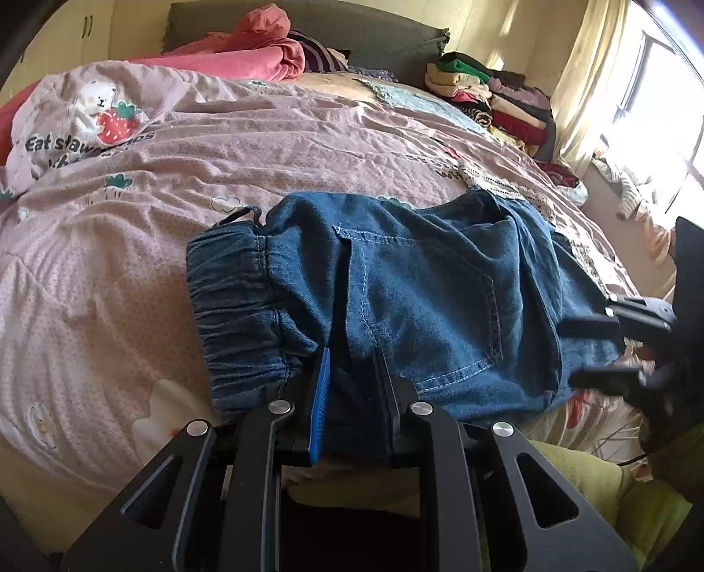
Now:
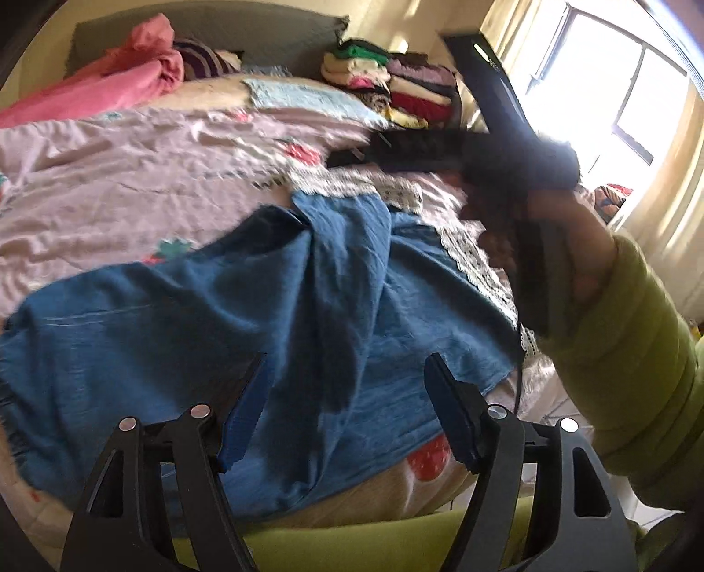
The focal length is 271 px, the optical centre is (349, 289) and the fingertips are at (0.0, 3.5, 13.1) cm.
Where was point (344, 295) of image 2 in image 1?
[541, 266]
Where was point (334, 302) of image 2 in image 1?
[536, 269]
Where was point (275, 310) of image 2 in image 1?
[510, 265]
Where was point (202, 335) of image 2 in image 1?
[471, 271]
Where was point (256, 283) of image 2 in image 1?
[493, 243]
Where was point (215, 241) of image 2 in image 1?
[435, 208]
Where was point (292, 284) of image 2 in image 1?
[515, 251]
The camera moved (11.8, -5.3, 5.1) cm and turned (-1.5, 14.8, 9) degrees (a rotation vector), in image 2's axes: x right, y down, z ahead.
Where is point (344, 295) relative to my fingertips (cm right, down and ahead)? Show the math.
Match in image 1: (541, 266)
Lens distortion: too large to triangulate
Depth by eye ~ 19.6 cm
Right of the camera = (x - centre x) * depth / focal length = (344 - 349) * 19.6 / 271 = -0.4 cm
Down from the camera = (y - centre y) * depth / focal length = (295 - 289) * 19.6 / 271 = 0.4 cm
Offset = (right, down, depth) - fingertips = (-0.4, 0.4, 19.6) - (0.0, 3.5, 13.1) = (-0.4, -3.1, 6.5) cm
Between the fingers? no
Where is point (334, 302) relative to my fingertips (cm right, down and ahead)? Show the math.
Match in image 1: (536, 269)
Lens distortion: too large to triangulate
Depth by eye ~ 19.1 cm
Right of the camera = (x - centre x) * depth / focal length = (334 - 349) * 19.1 / 271 = -1.1 cm
Down from the camera = (y - centre y) * depth / focal length = (302 - 289) * 19.1 / 271 = 0.9 cm
Offset = (right, down, depth) - fingertips = (-1.1, 0.9, 19.1) - (0.0, 3.5, 13.1) = (-1.1, -2.6, 6.0) cm
Between the fingers? no
